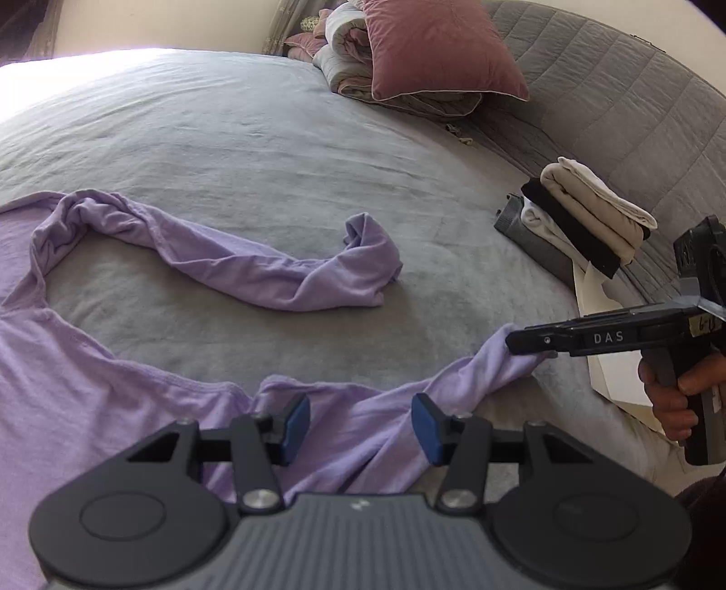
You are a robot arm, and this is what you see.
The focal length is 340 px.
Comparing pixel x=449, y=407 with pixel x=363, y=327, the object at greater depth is pixel x=363, y=327.
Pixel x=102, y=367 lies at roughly 14.6 cm from the camera.
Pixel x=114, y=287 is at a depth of 18.6 cm.
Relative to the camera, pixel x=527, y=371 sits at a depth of 25.2 cm.
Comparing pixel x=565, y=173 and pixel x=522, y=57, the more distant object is pixel x=522, y=57.
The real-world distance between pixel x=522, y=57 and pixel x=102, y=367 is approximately 133.6 cm.
